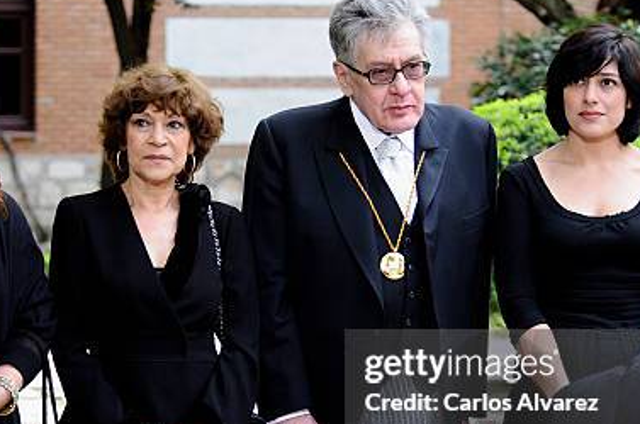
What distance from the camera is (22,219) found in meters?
4.37

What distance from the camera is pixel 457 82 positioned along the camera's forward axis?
20.8 metres

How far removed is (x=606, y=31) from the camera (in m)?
4.54

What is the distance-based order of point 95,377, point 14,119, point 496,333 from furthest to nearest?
point 14,119
point 496,333
point 95,377

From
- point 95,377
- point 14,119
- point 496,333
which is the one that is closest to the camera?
point 95,377

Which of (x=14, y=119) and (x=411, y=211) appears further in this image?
(x=14, y=119)

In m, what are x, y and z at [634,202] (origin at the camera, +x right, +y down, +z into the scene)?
(0.79, -0.02, 4.50)

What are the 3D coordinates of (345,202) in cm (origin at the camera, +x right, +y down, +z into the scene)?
(6, -2, 436)

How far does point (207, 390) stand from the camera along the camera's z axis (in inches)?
166

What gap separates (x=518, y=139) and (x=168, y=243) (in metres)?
5.65

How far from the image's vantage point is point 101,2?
66.4 ft

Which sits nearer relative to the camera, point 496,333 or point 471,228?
point 471,228

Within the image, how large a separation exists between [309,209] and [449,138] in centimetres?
40

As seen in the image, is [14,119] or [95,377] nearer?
[95,377]

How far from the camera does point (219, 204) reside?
4391 millimetres

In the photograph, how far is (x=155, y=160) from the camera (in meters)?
4.30

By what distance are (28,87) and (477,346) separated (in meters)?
16.8

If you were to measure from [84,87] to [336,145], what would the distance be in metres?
16.2

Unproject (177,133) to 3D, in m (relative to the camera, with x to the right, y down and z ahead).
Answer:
(-0.35, -0.19, 4.33)

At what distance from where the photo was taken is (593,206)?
177 inches

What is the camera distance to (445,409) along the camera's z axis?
4374 millimetres

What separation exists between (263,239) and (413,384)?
51cm

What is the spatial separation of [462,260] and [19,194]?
16.1m
